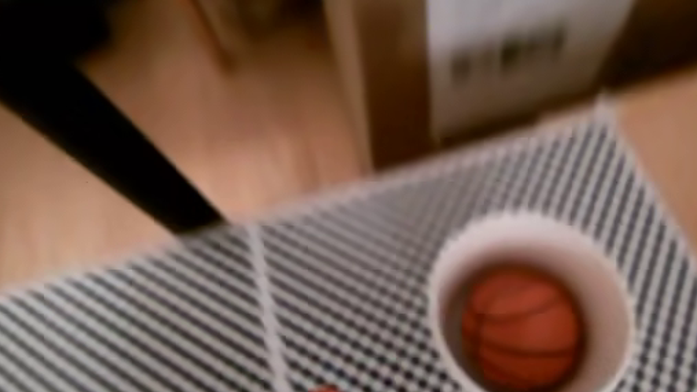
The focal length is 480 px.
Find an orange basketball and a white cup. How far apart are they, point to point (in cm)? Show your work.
Orange basketball: pixel (523, 318), depth ≈ 26.2 cm
White cup: pixel (538, 241), depth ≈ 25.2 cm
Difference across the image ≈ 4.4 cm
Depth difference = 26.2 − 25.2 = 1.0 cm
Distance = √(difference across the image² + depth difference²) = √(4.4² + 1.0²) = 4.5 cm
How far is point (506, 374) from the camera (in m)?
0.252
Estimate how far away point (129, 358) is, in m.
0.296
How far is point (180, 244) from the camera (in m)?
0.325
